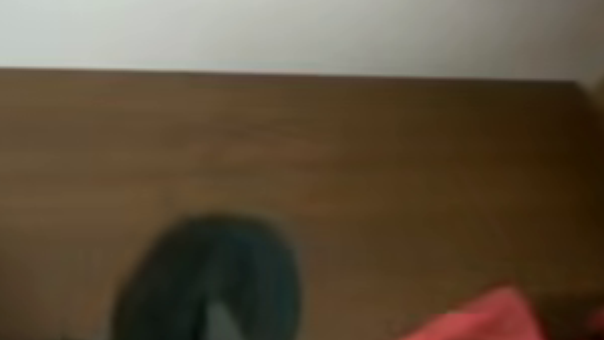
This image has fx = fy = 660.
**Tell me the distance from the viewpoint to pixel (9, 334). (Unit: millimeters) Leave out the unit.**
420

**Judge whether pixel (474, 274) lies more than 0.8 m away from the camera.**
No.

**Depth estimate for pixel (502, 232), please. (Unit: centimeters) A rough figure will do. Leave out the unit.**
62

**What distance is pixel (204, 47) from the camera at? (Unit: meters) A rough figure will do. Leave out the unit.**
0.56

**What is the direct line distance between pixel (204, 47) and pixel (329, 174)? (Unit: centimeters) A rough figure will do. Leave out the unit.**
16

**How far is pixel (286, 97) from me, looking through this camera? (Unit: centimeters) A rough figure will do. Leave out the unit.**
61

